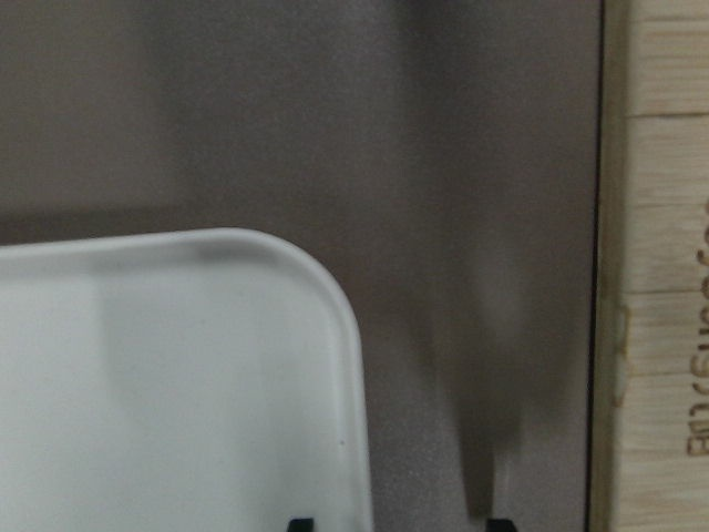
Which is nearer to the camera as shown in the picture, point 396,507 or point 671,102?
point 671,102

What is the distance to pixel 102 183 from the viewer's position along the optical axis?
0.14 m

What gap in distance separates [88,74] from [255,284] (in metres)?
0.07

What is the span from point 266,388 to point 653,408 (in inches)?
4.25

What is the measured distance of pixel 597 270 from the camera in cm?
15.0

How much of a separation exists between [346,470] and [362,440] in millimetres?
11

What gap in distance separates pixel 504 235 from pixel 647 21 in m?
0.06

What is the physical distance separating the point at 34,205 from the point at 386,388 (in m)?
0.11

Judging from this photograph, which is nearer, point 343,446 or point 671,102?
point 671,102

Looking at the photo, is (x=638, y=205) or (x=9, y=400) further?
(x=9, y=400)

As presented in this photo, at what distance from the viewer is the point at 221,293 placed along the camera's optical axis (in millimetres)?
148

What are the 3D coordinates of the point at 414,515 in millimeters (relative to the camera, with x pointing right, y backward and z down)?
(18, -161, 79)

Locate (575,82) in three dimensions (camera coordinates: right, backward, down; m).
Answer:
(0.061, -0.142, -0.050)

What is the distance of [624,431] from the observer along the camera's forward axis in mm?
140

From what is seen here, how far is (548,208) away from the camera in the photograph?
14.7cm

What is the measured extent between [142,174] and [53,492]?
10.1cm

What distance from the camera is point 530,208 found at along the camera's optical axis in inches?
5.78

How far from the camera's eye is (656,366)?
5.38 inches

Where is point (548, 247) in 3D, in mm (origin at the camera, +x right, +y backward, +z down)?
(56, -148, -5)

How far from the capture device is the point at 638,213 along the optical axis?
0.428 feet

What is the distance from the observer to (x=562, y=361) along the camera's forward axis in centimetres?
15.3
